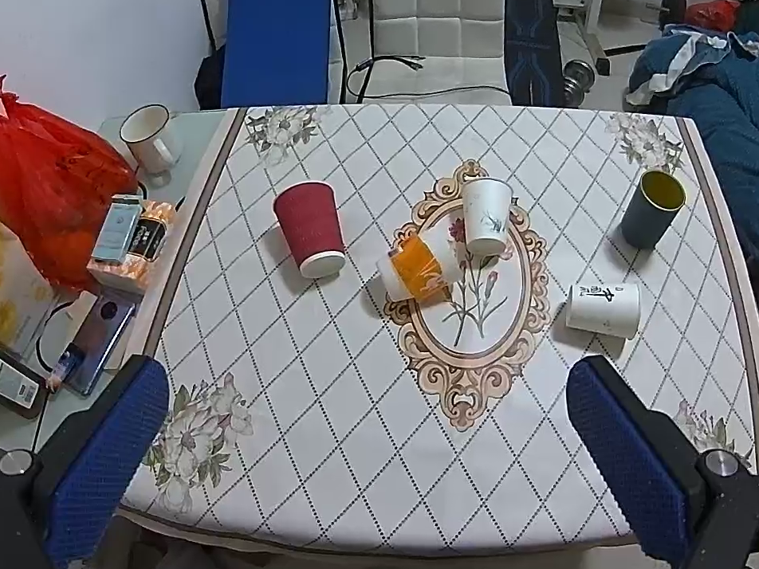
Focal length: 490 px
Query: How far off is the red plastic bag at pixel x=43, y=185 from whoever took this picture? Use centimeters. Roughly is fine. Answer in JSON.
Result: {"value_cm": 60}
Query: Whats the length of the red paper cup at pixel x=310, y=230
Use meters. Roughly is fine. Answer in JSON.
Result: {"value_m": 0.13}
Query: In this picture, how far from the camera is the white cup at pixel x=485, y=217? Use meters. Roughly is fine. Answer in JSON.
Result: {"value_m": 0.62}
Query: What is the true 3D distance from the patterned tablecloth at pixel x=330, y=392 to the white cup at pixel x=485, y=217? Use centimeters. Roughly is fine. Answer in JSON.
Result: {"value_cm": 29}
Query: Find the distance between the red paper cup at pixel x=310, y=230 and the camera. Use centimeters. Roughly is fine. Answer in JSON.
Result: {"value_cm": 62}
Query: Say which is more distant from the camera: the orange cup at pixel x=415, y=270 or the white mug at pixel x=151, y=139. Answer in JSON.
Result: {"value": "white mug"}
